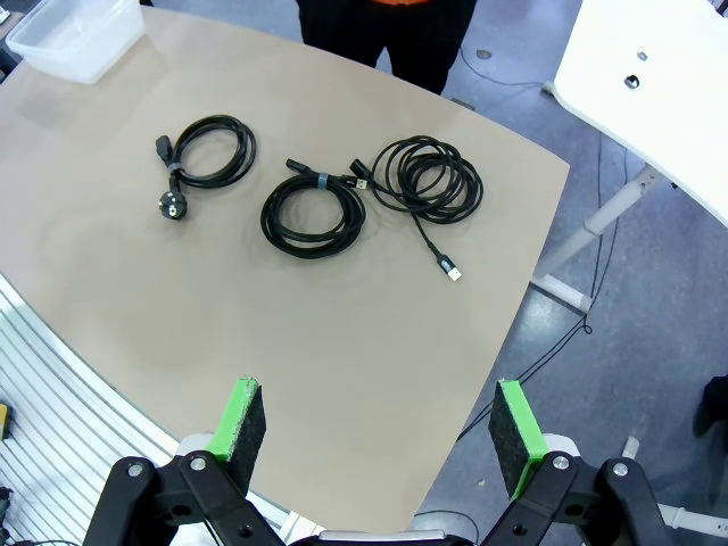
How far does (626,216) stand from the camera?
153.9 cm

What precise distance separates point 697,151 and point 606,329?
930 millimetres

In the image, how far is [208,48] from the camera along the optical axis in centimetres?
62.1

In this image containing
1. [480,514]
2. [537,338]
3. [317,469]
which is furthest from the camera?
[537,338]

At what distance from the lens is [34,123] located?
58.1 centimetres

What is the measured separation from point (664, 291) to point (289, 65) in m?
1.69

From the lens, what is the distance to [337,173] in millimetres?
543

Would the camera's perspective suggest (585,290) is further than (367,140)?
Yes

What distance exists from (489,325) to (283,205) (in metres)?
0.30

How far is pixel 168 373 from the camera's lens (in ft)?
1.50

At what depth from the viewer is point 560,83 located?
0.64 metres

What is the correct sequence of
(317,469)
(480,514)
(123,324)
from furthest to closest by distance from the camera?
(480,514)
(123,324)
(317,469)

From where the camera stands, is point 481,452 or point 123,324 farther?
point 481,452

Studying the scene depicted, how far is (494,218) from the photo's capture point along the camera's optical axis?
52.9 centimetres

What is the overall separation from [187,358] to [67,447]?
372mm

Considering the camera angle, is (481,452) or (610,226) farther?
(610,226)

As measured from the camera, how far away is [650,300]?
1.43m

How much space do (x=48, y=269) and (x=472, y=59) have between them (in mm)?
1955

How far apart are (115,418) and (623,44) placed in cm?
127.4

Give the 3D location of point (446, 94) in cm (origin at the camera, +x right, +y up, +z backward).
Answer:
(36.7, 84.1, -170.1)

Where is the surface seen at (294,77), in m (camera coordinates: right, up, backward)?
(-0.113, 0.325, -0.596)

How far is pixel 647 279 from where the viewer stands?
1.46 meters

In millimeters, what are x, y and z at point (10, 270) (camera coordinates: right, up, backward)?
(-575, 19, -492)
